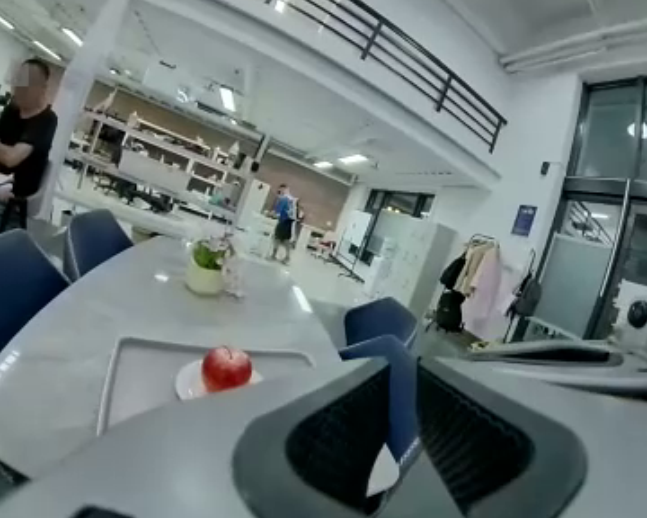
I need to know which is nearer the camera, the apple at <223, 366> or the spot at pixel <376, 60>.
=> Looks like the apple at <223, 366>.
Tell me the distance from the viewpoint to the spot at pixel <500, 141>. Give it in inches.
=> Roughly 143.7 in from the viewpoint.
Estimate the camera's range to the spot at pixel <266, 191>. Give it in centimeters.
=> Somewhere near 599.4 cm.
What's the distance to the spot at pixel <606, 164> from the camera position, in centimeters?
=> Looks like 225.2 cm.
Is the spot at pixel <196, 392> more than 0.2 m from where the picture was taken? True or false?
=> true
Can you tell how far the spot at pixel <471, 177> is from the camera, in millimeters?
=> It's roughly 3524 mm from the lens.
